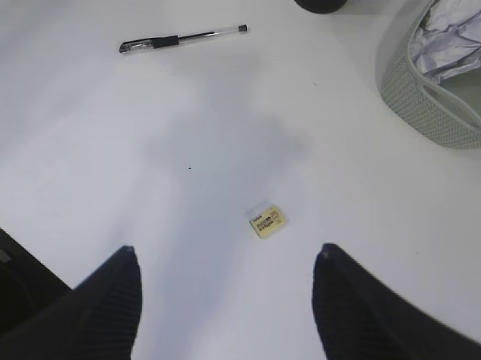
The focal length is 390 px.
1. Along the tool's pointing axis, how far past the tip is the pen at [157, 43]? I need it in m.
about 0.375 m
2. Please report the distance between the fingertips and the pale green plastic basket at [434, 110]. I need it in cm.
about 34.8 cm
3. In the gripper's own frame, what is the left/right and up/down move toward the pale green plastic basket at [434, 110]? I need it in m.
0.213 m right, then 0.030 m down
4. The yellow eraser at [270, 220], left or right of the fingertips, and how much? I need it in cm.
5.2 cm right
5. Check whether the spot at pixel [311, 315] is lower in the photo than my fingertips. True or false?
true
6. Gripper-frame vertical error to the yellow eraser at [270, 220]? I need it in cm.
14.1 cm down
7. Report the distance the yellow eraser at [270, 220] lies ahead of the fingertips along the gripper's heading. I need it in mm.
about 252 mm
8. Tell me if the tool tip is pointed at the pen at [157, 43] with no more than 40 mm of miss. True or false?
false
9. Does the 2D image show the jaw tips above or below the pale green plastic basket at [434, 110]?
below
